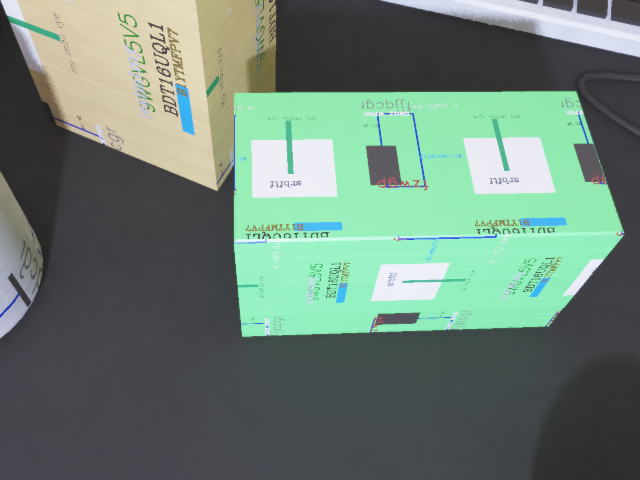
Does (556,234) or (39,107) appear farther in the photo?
(39,107)

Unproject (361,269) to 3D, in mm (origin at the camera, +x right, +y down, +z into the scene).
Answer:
(15, 10, 245)

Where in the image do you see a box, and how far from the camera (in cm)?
(414, 210), 23.4 cm

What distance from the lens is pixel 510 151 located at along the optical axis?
250 mm

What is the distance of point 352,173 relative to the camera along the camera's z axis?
24.1 centimetres

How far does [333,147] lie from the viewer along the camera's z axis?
0.246m

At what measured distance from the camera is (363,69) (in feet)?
1.226

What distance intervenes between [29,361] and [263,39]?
0.167 metres

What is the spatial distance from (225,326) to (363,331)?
58mm

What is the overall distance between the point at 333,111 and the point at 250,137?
3.3 cm

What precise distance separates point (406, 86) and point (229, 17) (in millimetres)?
133

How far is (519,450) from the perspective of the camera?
10.71 inches

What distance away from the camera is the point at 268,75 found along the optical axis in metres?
0.331

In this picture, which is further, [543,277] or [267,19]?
[267,19]

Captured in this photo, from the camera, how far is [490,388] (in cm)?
28.5

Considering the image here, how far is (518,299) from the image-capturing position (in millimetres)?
275

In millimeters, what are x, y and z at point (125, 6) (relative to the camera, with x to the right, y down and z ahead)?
(-70, -84, 249)

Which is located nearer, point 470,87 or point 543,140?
point 543,140
